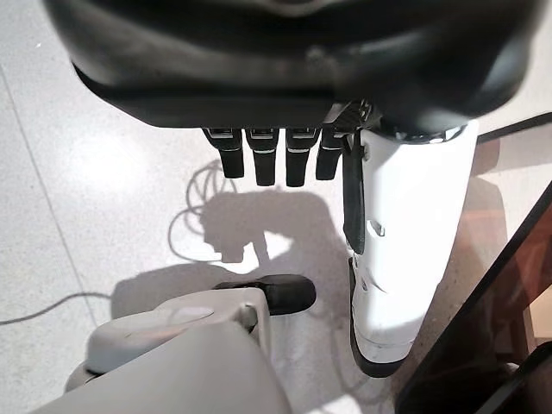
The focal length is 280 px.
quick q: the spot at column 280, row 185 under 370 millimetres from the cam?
no
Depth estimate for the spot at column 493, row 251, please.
around 545 millimetres
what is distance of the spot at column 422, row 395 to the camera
around 394 millimetres
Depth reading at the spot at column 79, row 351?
around 393 millimetres
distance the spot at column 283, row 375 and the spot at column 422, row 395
around 201 millimetres
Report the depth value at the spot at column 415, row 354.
around 480 millimetres
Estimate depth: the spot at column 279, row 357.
around 440 millimetres
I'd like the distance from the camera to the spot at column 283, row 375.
around 438 millimetres
